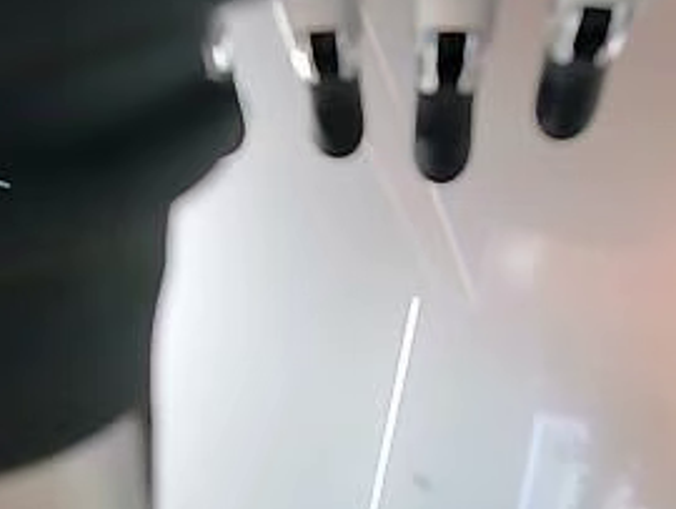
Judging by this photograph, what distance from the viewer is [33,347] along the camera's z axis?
6.2 centimetres

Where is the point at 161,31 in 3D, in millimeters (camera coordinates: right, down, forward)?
(-13, -16, 59)

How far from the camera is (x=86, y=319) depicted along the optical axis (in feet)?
0.21

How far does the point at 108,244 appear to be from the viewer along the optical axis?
0.201 feet

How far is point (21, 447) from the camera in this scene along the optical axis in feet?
0.21

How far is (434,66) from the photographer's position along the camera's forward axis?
16.9 centimetres

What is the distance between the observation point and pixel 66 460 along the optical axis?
0.07 meters

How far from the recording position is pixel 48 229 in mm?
58

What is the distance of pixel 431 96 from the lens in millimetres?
174

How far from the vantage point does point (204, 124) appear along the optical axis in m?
0.06

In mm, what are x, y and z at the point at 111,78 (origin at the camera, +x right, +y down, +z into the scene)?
(-16, -12, 58)
